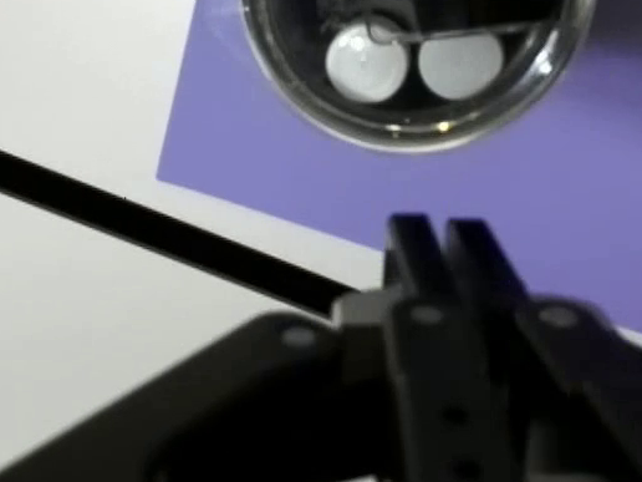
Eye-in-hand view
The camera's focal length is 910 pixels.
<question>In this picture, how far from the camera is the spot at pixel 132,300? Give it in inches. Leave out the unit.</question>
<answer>15.4</answer>
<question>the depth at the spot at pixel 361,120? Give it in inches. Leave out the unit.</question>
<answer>9.4</answer>
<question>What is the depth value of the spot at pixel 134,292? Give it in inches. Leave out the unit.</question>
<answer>15.2</answer>
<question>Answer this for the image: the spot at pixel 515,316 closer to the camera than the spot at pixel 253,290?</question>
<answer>yes</answer>
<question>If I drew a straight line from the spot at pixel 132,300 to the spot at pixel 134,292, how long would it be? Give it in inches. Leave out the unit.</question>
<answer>0.2</answer>
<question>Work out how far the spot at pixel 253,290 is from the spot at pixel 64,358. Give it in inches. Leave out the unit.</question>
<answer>3.8</answer>
